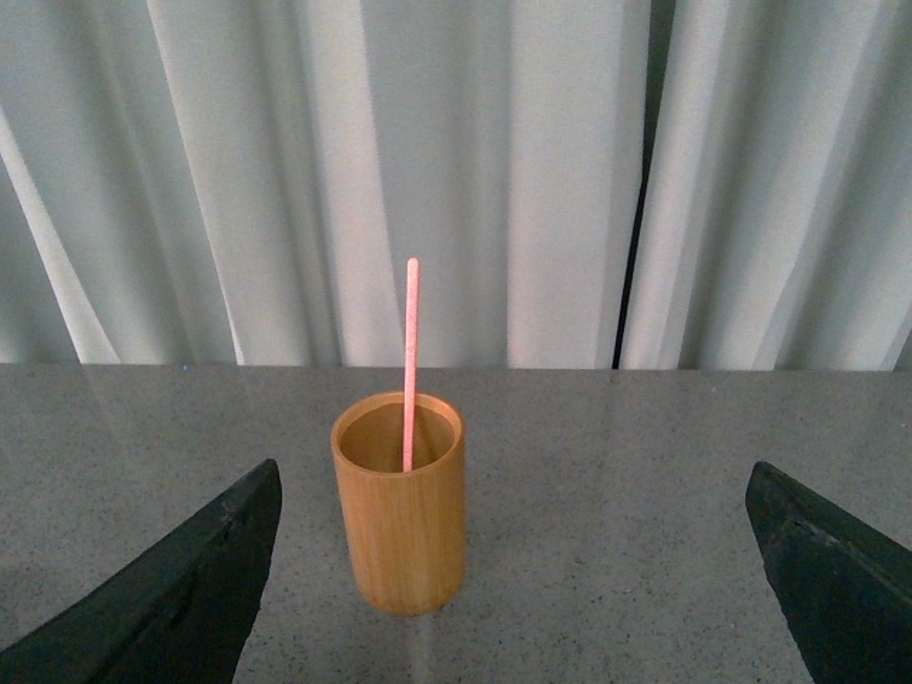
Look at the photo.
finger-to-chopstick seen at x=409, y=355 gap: 0.272 m
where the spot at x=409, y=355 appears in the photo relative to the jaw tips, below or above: above
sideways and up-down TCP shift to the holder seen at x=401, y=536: left by 0.042 m, down by 0.196 m
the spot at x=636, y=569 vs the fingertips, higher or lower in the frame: lower
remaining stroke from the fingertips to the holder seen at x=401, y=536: 0.160 m
